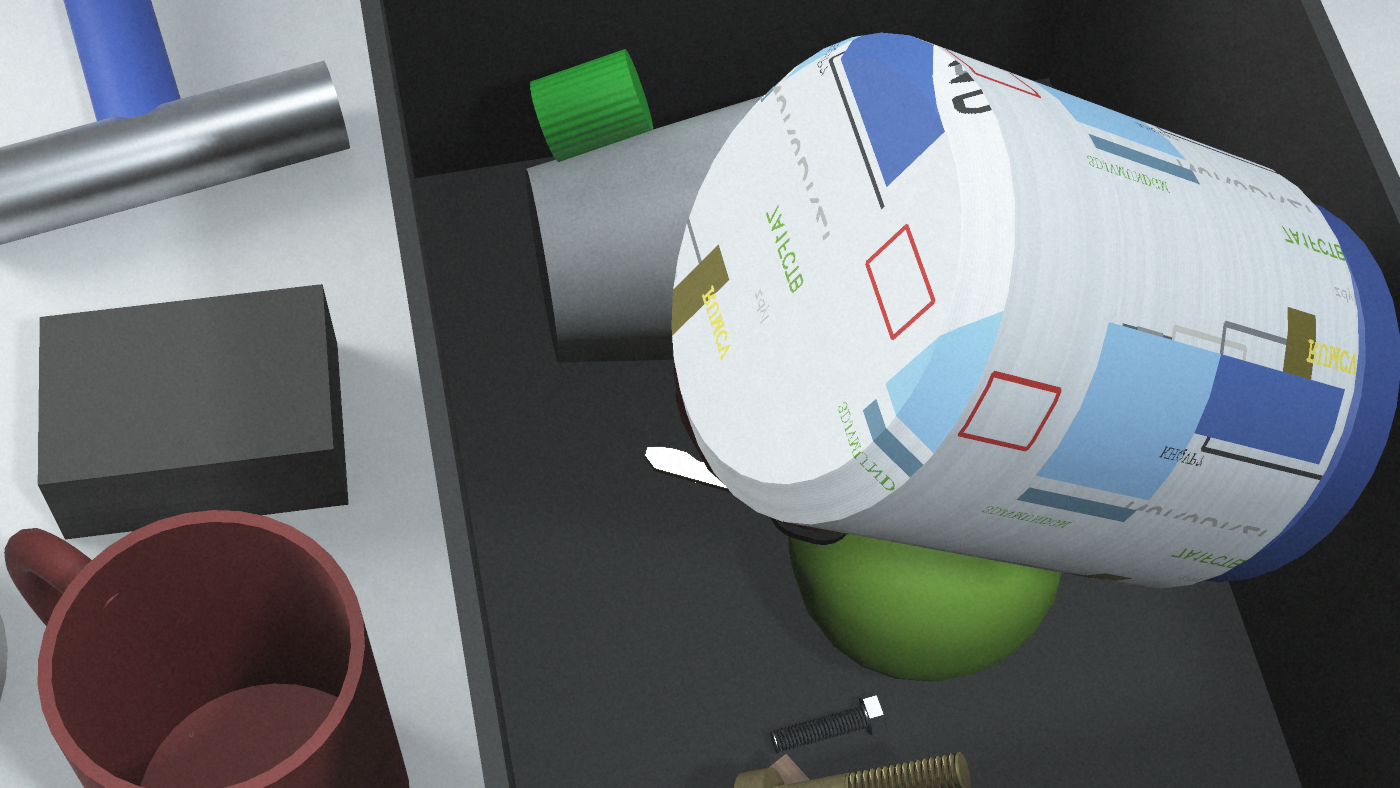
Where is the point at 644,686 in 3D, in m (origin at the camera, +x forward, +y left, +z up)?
(0.588, 0.014, -0.075)

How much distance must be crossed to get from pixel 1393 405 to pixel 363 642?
220 mm

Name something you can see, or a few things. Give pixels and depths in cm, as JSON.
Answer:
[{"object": "cap", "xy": [591, 105], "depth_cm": 58.8}, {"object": "bolt", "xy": [833, 725], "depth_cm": 57.5}]

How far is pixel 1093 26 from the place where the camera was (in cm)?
63.9

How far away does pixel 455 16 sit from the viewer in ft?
2.028

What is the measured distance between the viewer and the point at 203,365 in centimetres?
60.8

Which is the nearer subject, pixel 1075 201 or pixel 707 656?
pixel 1075 201

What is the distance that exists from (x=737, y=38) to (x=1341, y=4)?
199mm

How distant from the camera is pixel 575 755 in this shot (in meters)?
0.578

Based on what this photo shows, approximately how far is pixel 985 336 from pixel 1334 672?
0.214 metres

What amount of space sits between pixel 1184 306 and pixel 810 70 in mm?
77

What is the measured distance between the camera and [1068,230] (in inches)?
14.72

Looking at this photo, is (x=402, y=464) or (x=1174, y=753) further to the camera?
(x=402, y=464)

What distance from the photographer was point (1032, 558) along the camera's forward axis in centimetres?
41.7

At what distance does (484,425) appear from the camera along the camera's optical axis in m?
0.629

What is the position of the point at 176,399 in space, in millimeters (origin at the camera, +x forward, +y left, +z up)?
(602, 137, -1)

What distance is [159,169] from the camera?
25.75 inches

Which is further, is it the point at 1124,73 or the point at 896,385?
the point at 1124,73
